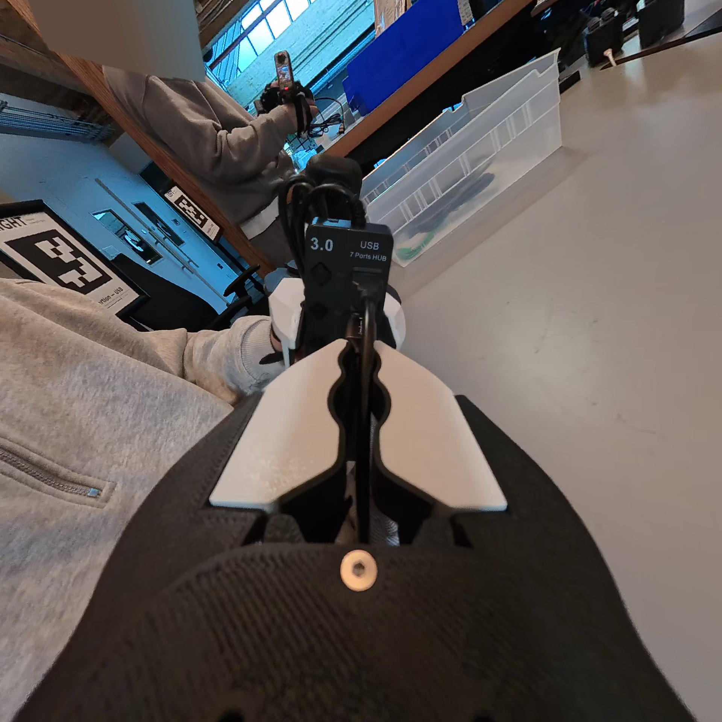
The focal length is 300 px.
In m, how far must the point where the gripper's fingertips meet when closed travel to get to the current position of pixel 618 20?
0.785

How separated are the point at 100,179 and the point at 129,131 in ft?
13.513

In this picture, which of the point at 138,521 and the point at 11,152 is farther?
the point at 11,152

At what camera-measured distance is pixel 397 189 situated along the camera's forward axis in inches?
14.90

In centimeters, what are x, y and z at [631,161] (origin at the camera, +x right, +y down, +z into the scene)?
(27.2, -20.0, 30.4)

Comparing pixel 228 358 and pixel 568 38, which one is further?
pixel 568 38

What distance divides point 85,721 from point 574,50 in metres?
3.472

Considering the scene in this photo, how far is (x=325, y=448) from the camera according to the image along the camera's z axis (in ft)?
0.253

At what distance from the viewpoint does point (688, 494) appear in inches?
5.07

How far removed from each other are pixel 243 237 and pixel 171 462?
5.756 ft

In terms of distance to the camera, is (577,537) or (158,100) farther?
(158,100)

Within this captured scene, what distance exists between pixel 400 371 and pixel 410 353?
0.199m

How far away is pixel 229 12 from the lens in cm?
440.1

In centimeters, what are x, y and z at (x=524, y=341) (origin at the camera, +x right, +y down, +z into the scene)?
(12.5, -1.5, 23.2)

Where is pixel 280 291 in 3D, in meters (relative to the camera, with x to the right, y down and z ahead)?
(-0.055, -0.047, 0.206)

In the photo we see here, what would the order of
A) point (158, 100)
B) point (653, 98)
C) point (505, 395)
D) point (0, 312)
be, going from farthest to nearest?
point (158, 100), point (653, 98), point (0, 312), point (505, 395)

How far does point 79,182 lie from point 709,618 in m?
5.786

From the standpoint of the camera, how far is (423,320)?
32.8 cm

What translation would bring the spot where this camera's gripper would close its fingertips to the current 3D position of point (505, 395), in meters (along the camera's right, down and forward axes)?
(0.101, 0.031, 0.065)

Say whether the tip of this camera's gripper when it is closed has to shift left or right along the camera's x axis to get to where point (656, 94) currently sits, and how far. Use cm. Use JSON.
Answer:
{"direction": "right", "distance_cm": 35.4}

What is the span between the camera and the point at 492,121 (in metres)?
0.368

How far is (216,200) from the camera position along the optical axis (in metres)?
1.068

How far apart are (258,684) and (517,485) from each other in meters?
0.059

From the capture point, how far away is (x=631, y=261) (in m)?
0.225

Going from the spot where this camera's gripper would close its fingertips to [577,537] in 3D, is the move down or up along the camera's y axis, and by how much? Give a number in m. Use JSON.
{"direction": "down", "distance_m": 0.042}

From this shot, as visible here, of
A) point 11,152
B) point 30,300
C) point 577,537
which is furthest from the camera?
point 11,152

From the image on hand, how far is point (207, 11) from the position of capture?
4.345 m
